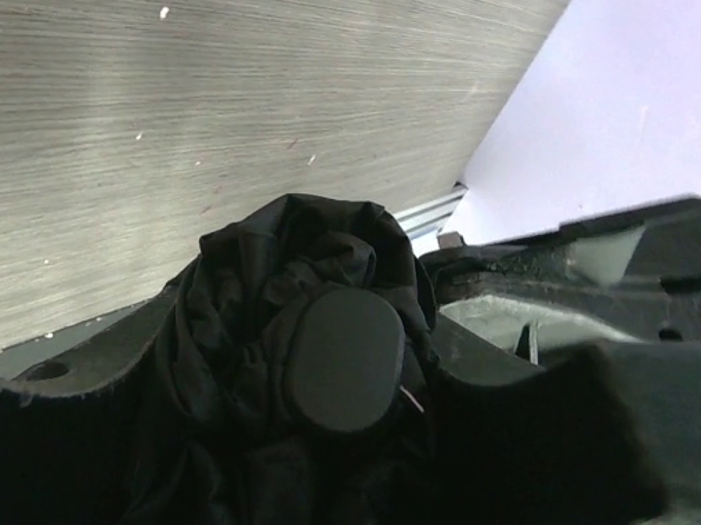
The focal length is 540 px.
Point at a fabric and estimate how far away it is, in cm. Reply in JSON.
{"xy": [224, 456], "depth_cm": 7.8}
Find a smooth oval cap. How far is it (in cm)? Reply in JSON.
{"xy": [347, 352], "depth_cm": 7.5}
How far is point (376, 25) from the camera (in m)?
0.347
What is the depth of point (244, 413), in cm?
7.7
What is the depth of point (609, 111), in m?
0.613
